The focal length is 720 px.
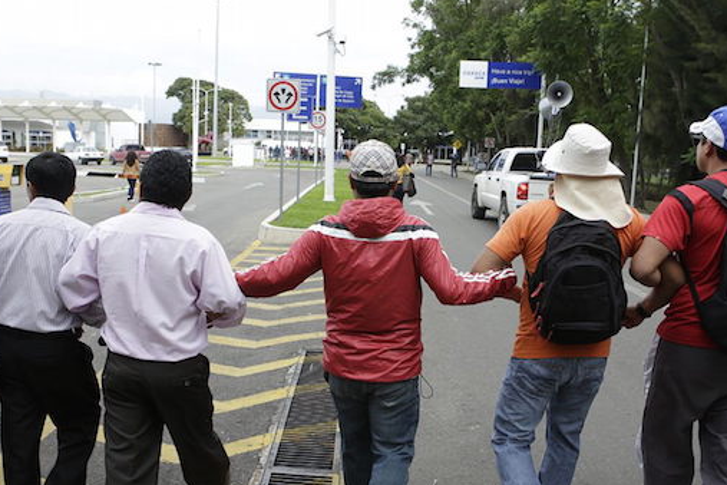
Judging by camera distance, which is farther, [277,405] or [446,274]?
[277,405]

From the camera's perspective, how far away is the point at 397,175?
312 centimetres

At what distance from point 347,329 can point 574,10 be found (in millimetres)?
21149

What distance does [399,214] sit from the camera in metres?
2.91

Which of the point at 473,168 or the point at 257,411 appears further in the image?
the point at 473,168

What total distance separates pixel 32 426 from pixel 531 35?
24263 millimetres

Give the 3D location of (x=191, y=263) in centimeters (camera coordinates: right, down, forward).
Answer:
(-70, 9, 294)

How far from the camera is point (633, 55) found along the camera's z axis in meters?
19.6

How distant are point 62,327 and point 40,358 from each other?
0.15 meters

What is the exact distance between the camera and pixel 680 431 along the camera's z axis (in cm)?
301

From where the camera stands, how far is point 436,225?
16.3 meters

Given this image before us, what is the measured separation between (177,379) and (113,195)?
20.9 meters

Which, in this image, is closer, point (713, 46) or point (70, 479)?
point (70, 479)

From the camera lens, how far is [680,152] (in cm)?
1829

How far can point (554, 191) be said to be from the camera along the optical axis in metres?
2.95

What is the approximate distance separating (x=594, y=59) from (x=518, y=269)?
1424cm

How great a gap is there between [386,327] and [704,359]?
50.2 inches

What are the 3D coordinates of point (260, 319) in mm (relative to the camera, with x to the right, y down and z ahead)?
(-1100, 819, 7693)

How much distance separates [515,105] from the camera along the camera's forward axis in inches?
1403

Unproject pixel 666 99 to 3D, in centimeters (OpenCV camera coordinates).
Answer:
(755, -356, 1806)

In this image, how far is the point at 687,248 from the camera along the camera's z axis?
2.88 m

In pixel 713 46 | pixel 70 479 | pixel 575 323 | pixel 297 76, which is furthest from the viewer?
pixel 297 76

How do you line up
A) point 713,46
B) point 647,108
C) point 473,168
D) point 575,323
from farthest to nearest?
point 473,168 > point 647,108 > point 713,46 > point 575,323
